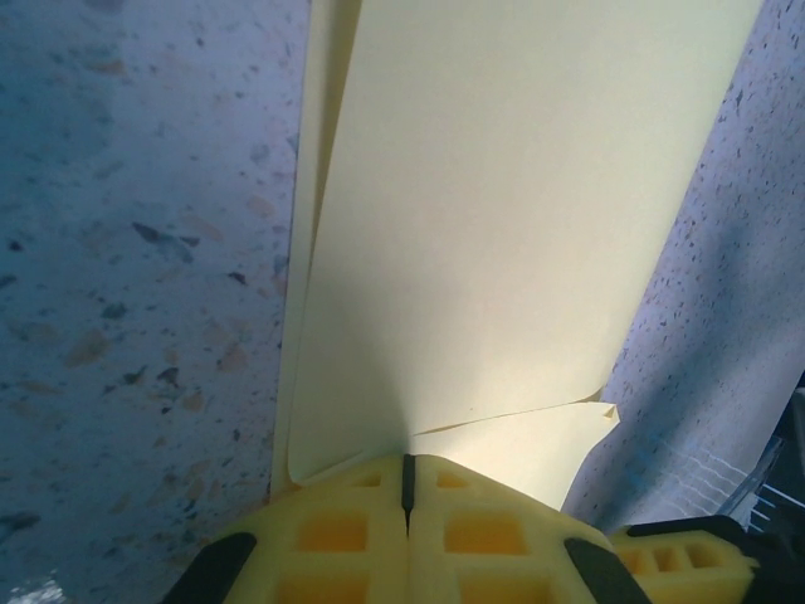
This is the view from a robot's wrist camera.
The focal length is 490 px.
Query: In this wrist-cam shot, is the paper at (518, 145) right of the fingers? Answer in JSON.
Result: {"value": true}
Query: Tell me the distance from the viewpoint to the paper at (518, 145). I need it in mm. Answer in JSON.
Result: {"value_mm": 81}
